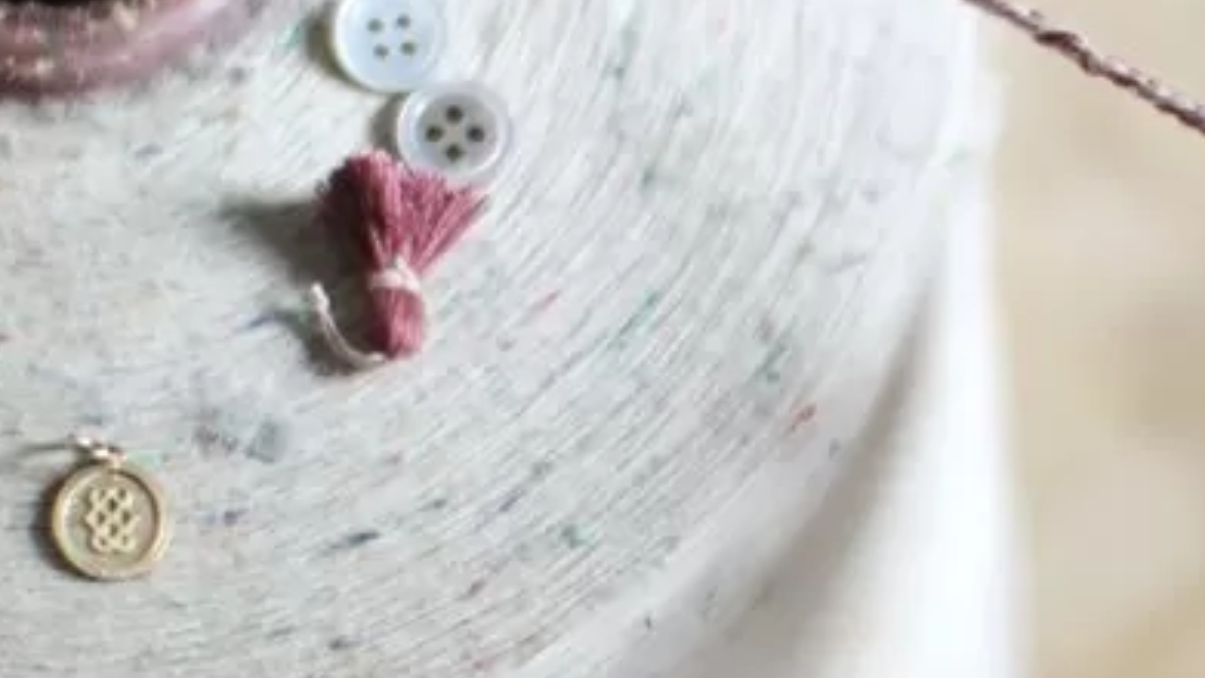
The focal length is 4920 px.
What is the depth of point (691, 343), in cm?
47.6
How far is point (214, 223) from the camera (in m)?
0.474
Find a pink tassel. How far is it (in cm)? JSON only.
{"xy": [389, 251], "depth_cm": 47.0}
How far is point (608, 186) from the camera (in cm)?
48.4
